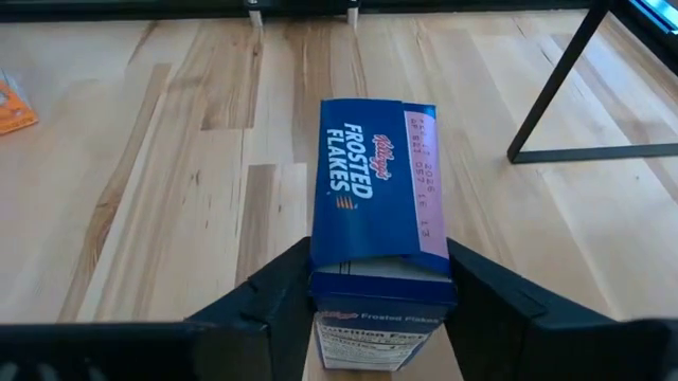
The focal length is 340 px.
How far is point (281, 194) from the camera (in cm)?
24.8
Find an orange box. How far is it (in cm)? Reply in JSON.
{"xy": [17, 114], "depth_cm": 27.4}
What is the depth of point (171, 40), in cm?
36.2
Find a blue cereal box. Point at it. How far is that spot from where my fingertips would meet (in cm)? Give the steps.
Where the fingertips would meet: pixel (379, 249), depth ≈ 10.9 cm
Blue cereal box: pixel (382, 286), depth ≈ 8.3 cm
Forward = object depth - fingertip depth = 8.3 - 10.9 = -2.6 cm
Right of the fingertips ≈ -0.2 cm
Down from the fingertips ≈ 0.5 cm
Distance = sqrt(forward^2 + right^2 + down^2) = sqrt((-2.6)^2 + (-0.2)^2 + 0.5^2) = 2.7 cm
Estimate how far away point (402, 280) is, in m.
0.083
